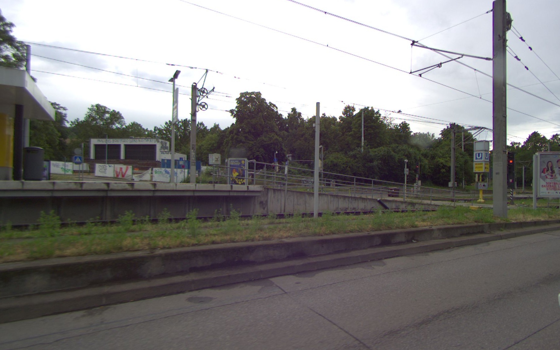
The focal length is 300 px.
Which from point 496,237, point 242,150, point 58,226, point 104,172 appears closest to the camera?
point 58,226

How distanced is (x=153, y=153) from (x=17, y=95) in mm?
56497

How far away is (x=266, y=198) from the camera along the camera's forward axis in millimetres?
11569

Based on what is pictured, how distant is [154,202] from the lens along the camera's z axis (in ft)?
31.2

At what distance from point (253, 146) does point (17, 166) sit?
1063 inches

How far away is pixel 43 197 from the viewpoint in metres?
8.08

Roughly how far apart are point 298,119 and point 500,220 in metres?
56.4

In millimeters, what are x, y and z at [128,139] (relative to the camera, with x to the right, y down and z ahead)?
(-31272, -7054, 62237)

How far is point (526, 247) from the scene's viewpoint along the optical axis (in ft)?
22.1

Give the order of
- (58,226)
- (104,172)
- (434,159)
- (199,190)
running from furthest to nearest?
(434,159), (104,172), (199,190), (58,226)

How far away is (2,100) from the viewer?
9396 mm

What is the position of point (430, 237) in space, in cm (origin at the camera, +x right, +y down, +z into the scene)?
(357, 143, 706)

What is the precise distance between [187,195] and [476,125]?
31701 mm

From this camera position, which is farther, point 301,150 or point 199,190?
point 301,150

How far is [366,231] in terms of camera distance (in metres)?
6.16

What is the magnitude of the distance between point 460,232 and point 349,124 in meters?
57.3

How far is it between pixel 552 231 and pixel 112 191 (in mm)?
12936

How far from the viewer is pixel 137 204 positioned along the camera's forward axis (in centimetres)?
928

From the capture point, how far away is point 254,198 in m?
11.3

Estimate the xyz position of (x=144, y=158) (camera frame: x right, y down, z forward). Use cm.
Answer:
(-2774, -323, 6151)

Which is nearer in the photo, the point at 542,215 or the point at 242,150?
the point at 542,215

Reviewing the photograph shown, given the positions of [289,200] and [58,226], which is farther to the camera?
[289,200]

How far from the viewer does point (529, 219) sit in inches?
388
